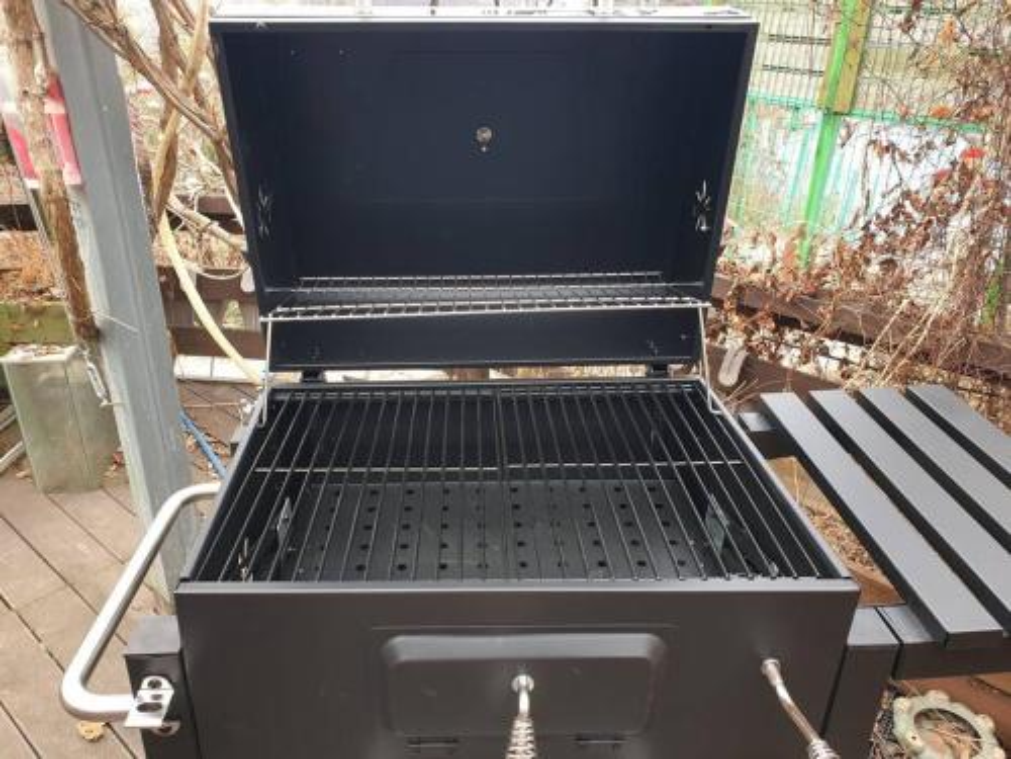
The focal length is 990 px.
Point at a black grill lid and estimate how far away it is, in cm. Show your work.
Position in the image: (484, 183)
Endpoints: (241, 187), (730, 171)
Span in pixels = sqrt((730 - 241)^2 + (187 - 171)^2) = 489 px
True span ≈ 58.2 cm
Distance from the camera = focal length * true span / span in pixels = 990 * 58.2 / 489 = 117.8 cm
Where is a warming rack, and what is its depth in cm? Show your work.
Position in the image: (480, 296)
Endpoints: (265, 316), (706, 304)
Span in pixels = sqrt((706 - 265)^2 + (316 - 304)^2) = 441 px
True span ≈ 54.8 cm
Distance from the camera = focal length * true span / span in pixels = 990 * 54.8 / 441 = 123.0 cm
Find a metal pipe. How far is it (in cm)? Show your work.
Position in the image: (116, 614)
Endpoints: (75, 715), (182, 488)
Span in pixels = sqrt((182 - 75)^2 + (715 - 488)^2) = 251 px
True span ≈ 23.1 cm
Distance from the camera = focal length * true span / span in pixels = 990 * 23.1 / 251 = 91.1 cm
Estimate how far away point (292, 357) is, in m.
1.24
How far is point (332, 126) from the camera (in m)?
1.14
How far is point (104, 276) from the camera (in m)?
1.44
